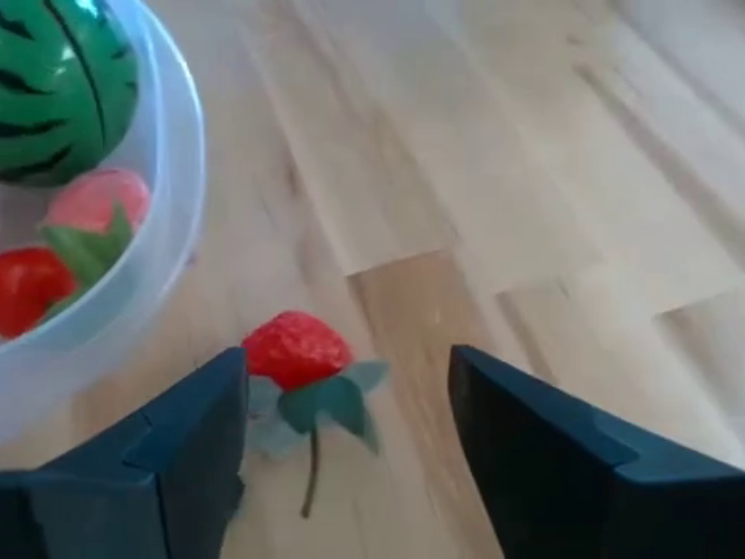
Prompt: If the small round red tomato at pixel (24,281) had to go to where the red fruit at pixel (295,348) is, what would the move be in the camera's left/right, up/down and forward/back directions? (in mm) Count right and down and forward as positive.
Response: (69, 16, -3)

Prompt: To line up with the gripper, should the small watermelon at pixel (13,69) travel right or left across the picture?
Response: right

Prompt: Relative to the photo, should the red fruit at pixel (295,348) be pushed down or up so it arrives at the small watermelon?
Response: up

